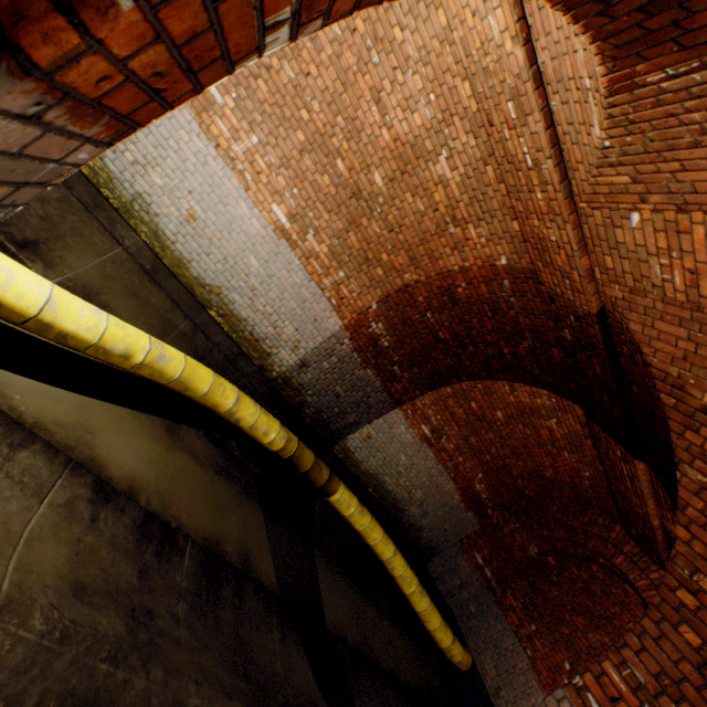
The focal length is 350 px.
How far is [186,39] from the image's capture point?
649 millimetres

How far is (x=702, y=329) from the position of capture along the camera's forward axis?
9.26ft

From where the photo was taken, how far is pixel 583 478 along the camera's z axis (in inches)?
285

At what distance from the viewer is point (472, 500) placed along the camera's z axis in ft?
28.4

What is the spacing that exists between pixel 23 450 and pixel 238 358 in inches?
138

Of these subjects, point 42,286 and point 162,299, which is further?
point 162,299

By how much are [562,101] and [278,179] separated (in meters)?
3.56

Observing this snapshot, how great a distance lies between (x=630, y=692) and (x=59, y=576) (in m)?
4.10

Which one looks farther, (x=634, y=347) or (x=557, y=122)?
(x=634, y=347)

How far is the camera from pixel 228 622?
10.1 feet

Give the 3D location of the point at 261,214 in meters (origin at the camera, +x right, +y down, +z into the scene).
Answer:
(-1.35, -2.03, 5.18)

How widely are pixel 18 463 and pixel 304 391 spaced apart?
4.35 meters

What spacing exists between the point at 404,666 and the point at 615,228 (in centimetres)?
716

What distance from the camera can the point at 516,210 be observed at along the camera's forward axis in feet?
13.0

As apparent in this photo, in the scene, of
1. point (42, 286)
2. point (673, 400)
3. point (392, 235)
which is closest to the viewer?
point (42, 286)

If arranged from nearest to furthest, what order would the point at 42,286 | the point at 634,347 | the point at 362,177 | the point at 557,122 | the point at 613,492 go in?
the point at 42,286 < the point at 557,122 < the point at 634,347 < the point at 362,177 < the point at 613,492

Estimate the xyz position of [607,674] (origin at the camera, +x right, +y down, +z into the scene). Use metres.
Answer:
(2.04, 2.58, 2.84)

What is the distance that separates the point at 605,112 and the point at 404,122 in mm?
2747

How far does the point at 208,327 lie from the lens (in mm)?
5586

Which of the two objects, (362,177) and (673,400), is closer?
(673,400)

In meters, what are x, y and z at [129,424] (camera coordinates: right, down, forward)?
(-2.34, 0.74, 3.70)

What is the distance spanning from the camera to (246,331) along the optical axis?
5852 mm

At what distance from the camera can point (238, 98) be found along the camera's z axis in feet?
14.9
